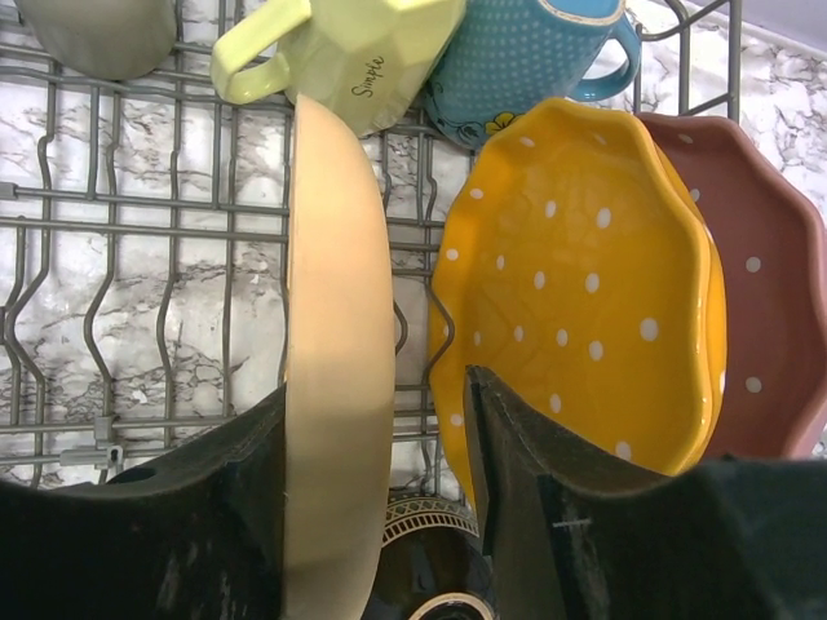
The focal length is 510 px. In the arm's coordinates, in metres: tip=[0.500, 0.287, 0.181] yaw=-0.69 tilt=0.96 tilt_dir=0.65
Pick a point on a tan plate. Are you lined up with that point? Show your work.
Tan plate: pixel (340, 330)
Going straight down, the gripper lands at: (328, 361)
Offset right in the picture ≈ -0.023 m (measured in the arm's xy plane; from this camera angle, the point appears right of the landing spot)
Offset up in the picture ≈ 0.014 m
Picture right, in the arm's axes = (cos(yaw), sin(yaw)) = (cos(-0.69), sin(-0.69)) = (0.771, -0.637)
Picture up, in the arm's axes = (-sin(yaw), cos(yaw)) = (0.637, 0.771)
Move = offset right × picture right + offset up × picture up = -0.023 × (0.771, -0.637) + 0.014 × (0.637, 0.771) = (-0.009, 0.025) m
Goal = tip + move = (0.500, 0.287) + (-0.009, 0.025) = (0.491, 0.312) m
Length of the move = √((-0.009)² + 0.025²) = 0.027 m
Lined up (within 0.02 m)? 0.027 ≥ 0.02, so no
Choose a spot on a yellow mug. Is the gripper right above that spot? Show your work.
Yellow mug: pixel (359, 57)
Going straight down, the gripper lands at: (328, 361)
Offset right in the picture ≈ 0.001 m
Offset up in the picture ≈ 0.132 m
Picture right, in the arm's axes = (cos(yaw), sin(yaw)) = (cos(-0.69), sin(-0.69)) = (0.771, -0.637)
Picture up, in the arm's axes = (-sin(yaw), cos(yaw)) = (0.637, 0.771)
Move = offset right × picture right + offset up × picture up = 0.001 × (0.771, -0.637) + 0.132 × (0.637, 0.771) = (0.085, 0.101) m
Goal = tip + move = (0.500, 0.287) + (0.085, 0.101) = (0.585, 0.388) m
Length of the move = √(0.085² + 0.101²) = 0.132 m
Lined up (within 0.02 m)? 0.132 ≥ 0.02, so no
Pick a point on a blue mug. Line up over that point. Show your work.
Blue mug: pixel (514, 54)
Going straight down, the gripper lands at: (328, 361)
Offset right in the picture ≈ 0.074 m
Offset up in the picture ≈ 0.144 m
Picture right, in the arm's axes = (cos(yaw), sin(yaw)) = (cos(-0.69), sin(-0.69)) = (0.771, -0.637)
Picture up, in the arm's axes = (-sin(yaw), cos(yaw)) = (0.637, 0.771)
Move = offset right × picture right + offset up × picture up = 0.074 × (0.771, -0.637) + 0.144 × (0.637, 0.771) = (0.149, 0.064) m
Goal = tip + move = (0.500, 0.287) + (0.149, 0.064) = (0.649, 0.351) m
Length of the move = √(0.149² + 0.064²) = 0.162 m
Lined up before moving (within 0.02 m)? 0.162 ≥ 0.02, so no
